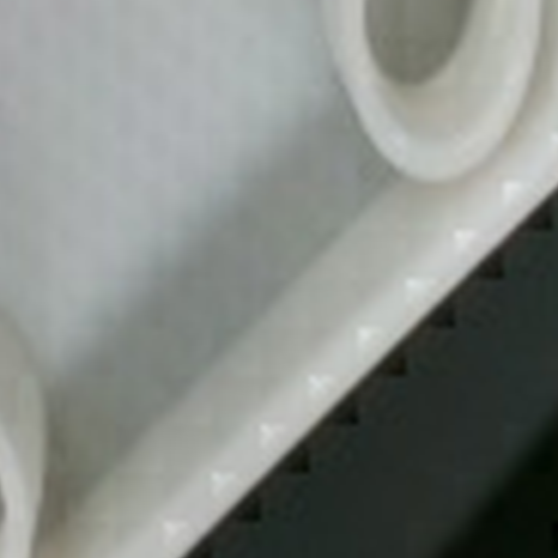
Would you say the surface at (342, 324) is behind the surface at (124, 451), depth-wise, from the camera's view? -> no
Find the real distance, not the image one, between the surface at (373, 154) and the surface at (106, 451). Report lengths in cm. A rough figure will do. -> 6 cm
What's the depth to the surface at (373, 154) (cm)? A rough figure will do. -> 19 cm
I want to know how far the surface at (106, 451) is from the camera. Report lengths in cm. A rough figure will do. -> 19 cm
